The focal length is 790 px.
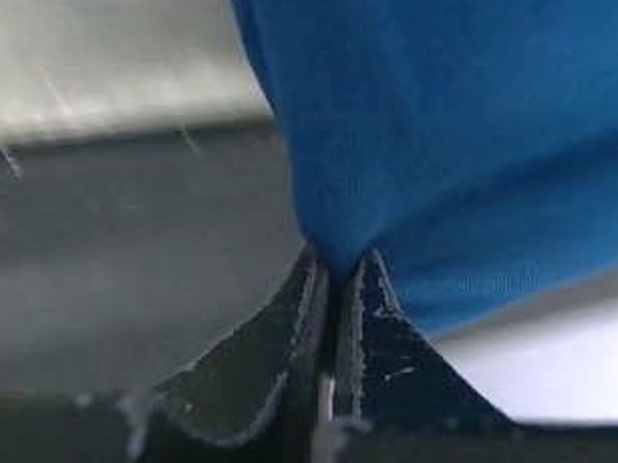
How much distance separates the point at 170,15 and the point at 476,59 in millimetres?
71

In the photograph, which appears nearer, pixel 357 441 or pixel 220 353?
pixel 357 441

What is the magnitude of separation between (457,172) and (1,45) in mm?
108

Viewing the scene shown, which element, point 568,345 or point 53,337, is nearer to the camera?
point 53,337

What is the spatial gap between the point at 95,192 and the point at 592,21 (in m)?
0.130

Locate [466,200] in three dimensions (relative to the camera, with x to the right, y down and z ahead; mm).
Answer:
(40, -8, 199)

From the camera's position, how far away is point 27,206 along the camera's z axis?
198 mm

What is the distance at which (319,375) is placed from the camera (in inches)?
3.52

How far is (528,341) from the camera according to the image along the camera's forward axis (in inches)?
13.01

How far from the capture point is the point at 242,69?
18.9cm

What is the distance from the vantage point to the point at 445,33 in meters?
0.178

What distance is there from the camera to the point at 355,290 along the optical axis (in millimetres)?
117

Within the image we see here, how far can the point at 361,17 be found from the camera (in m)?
0.167

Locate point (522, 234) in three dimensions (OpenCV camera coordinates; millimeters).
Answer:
(57, 1, 207)

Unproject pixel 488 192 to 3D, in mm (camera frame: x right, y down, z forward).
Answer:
(46, -10, 201)

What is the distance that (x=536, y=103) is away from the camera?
19.3 centimetres

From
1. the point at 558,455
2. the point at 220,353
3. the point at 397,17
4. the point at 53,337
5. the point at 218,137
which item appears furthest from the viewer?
the point at 53,337

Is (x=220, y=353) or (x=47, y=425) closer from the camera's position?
(x=47, y=425)

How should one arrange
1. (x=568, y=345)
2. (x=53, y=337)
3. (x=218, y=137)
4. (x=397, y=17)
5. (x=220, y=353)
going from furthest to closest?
(x=568, y=345)
(x=53, y=337)
(x=218, y=137)
(x=397, y=17)
(x=220, y=353)

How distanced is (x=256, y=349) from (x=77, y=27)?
103 mm

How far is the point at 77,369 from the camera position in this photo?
24.4 cm

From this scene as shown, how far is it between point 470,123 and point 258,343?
11.1 centimetres

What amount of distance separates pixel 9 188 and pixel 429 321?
11.3 centimetres
